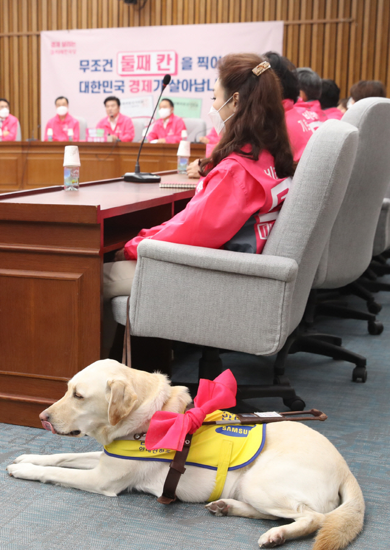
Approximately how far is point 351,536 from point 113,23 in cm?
884

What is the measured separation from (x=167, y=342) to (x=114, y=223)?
2.27ft

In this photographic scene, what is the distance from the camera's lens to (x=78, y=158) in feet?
7.51

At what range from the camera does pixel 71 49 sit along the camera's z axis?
876 cm

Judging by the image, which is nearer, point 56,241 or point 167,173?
point 56,241

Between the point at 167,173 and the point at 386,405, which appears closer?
the point at 386,405

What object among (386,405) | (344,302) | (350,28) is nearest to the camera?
(386,405)

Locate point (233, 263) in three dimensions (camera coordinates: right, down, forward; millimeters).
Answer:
(113, -34, 1643)

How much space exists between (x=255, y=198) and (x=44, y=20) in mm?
8763

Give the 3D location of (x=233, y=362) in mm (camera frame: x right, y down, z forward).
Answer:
(177, 404, 2619)

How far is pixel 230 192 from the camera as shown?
167cm

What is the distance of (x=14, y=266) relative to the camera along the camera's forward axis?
73.7 inches

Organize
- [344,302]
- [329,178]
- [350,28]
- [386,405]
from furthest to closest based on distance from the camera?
[350,28] > [344,302] > [386,405] > [329,178]

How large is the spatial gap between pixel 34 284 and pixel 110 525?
0.82 meters

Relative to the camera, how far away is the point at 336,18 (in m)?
7.79

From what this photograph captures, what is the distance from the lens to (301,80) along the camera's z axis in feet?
12.8

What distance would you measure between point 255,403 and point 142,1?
7.98 meters

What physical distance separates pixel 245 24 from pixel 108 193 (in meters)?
6.54

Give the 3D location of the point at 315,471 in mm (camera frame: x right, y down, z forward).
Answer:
(281, 457, 1311)

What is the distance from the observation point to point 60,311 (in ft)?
6.00

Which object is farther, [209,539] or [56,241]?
[56,241]

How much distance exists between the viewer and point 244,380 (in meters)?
2.38

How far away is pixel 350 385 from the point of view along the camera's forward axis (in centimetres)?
238
